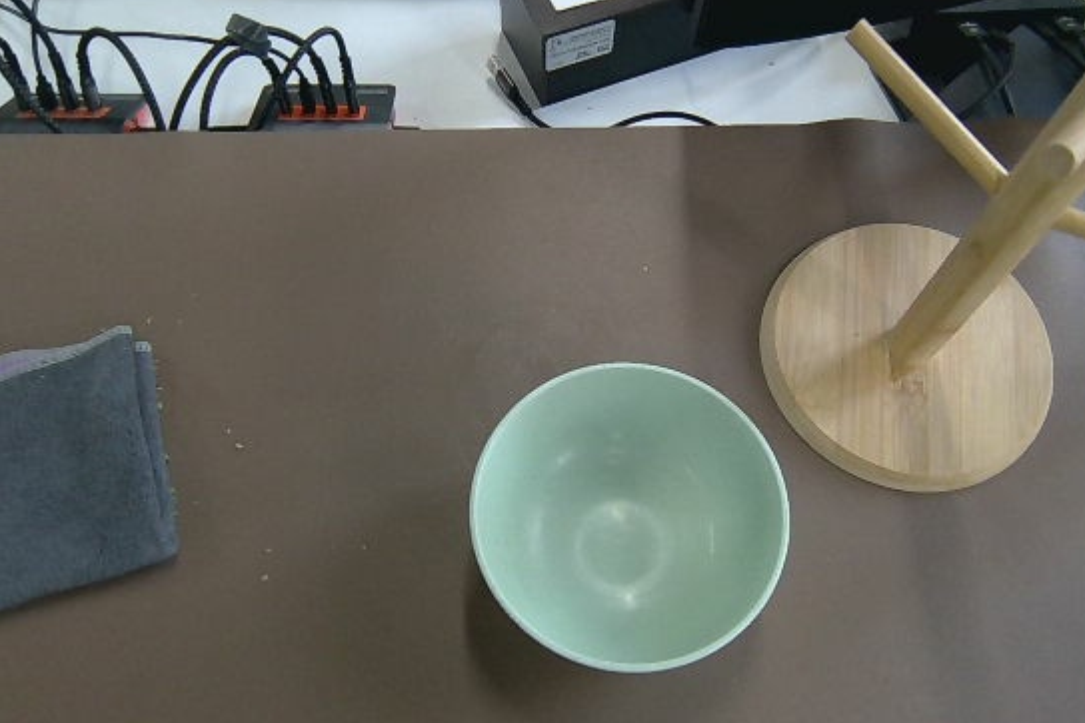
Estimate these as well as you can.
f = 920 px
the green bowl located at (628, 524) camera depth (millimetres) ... 430
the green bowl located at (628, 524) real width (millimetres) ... 133
